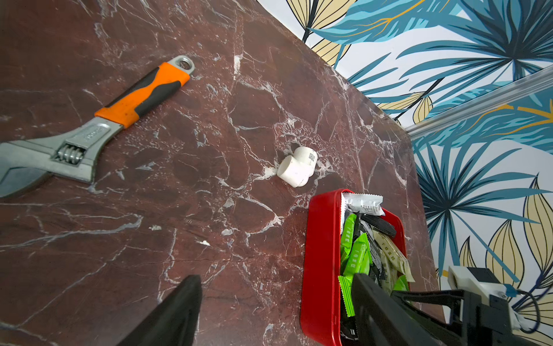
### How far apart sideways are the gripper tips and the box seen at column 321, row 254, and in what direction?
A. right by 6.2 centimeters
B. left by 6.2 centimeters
A

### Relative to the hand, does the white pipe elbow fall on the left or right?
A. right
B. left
A

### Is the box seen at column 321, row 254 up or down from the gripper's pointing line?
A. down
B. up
A

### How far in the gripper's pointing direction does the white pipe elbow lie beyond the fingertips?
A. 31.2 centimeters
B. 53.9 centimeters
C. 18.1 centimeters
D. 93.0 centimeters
C

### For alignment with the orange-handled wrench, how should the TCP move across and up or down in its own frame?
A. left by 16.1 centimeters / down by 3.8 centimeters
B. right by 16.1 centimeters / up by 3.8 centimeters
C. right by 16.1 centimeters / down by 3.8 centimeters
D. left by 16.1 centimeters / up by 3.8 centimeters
D

